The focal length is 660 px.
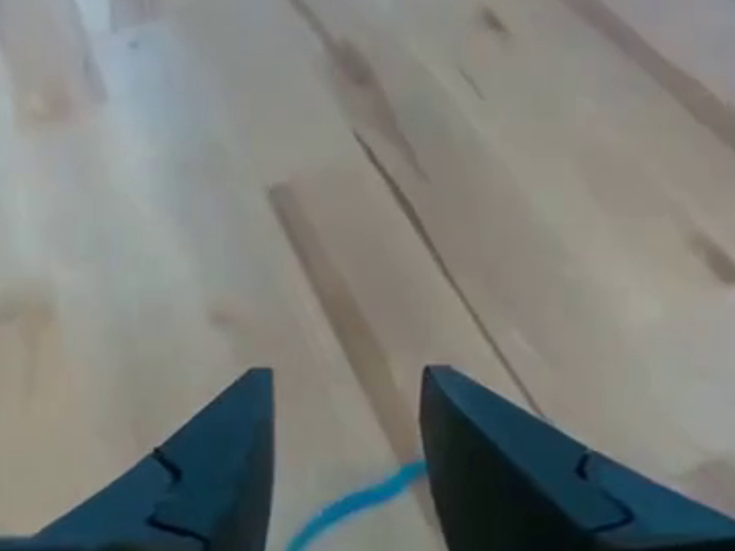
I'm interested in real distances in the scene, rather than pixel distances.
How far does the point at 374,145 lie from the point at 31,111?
158 mm

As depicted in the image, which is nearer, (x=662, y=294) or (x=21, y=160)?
(x=662, y=294)

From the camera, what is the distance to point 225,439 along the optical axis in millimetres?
76

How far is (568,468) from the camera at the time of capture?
0.074 metres

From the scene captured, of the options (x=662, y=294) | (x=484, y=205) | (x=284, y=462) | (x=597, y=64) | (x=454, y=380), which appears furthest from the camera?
(x=597, y=64)

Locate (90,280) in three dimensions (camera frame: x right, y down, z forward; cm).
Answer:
(-10.3, 0.2, 23.8)

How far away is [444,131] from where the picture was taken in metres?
0.272

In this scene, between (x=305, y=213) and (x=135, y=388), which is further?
(x=305, y=213)

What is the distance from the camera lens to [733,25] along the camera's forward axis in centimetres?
29.9

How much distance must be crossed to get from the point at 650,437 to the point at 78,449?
0.573 ft

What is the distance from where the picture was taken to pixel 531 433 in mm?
84

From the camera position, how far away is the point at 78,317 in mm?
229

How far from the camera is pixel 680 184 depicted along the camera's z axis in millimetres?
253

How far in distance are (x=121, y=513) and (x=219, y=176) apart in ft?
0.711

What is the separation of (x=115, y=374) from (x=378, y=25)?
0.646 feet

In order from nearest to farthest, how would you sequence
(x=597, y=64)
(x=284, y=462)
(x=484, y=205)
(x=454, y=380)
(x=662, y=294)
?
1. (x=454, y=380)
2. (x=284, y=462)
3. (x=662, y=294)
4. (x=484, y=205)
5. (x=597, y=64)

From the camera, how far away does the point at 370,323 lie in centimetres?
22.5

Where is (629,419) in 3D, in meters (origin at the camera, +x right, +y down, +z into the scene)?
(0.077, 0.043, 0.205)

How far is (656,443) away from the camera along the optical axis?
201 mm

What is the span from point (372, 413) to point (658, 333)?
9.4 cm

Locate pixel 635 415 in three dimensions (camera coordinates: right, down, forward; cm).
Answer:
(7.9, 4.2, 20.5)

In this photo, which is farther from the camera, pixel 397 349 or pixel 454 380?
pixel 397 349

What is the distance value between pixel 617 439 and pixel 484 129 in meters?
0.130
